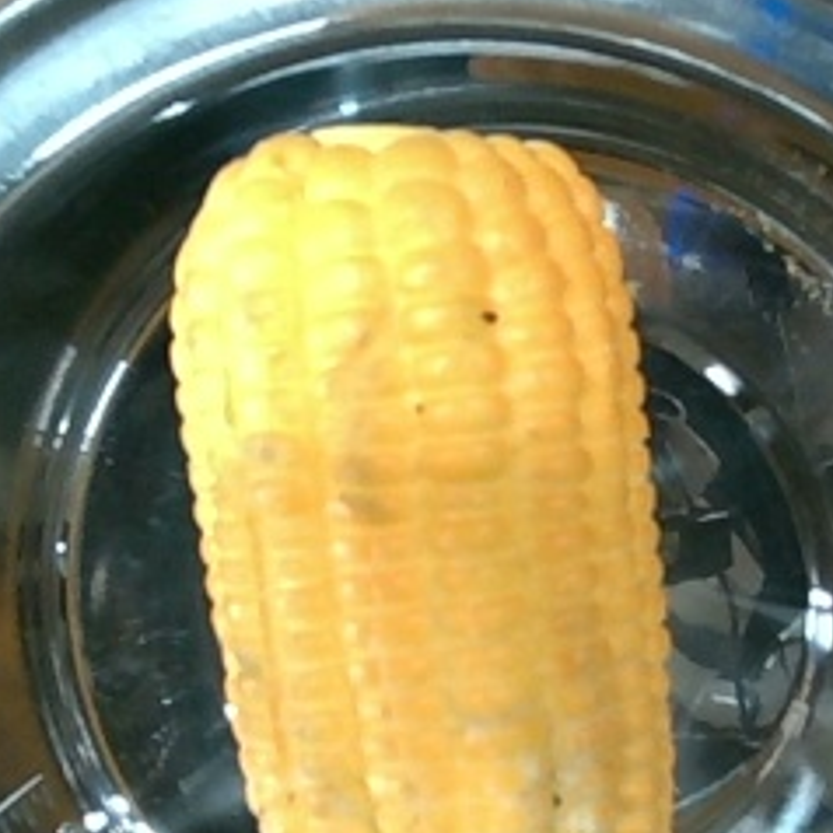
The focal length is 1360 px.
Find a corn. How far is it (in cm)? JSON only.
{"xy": [400, 313], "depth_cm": 12.8}
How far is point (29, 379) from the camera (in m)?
0.225
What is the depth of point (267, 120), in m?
0.208
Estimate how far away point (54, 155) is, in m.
0.195
